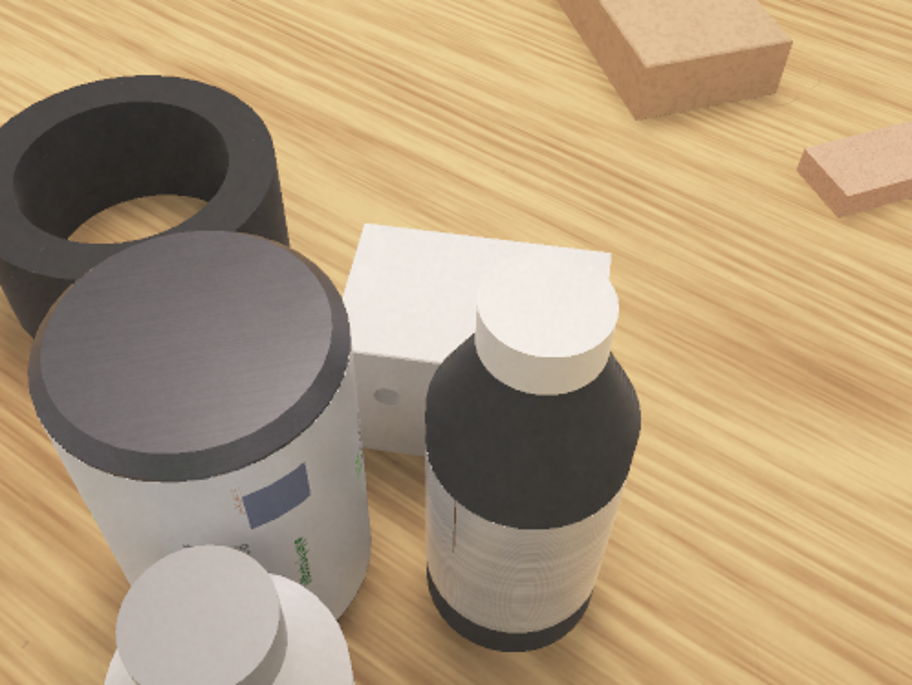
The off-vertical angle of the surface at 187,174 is 0 deg.
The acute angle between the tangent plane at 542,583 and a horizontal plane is 90 deg.
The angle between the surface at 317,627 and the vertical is 31 deg.
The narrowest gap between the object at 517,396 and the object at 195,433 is 0.7in.
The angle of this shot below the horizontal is 51 deg.
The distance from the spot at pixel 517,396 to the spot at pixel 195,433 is 2.7in.
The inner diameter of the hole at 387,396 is 0.3in.
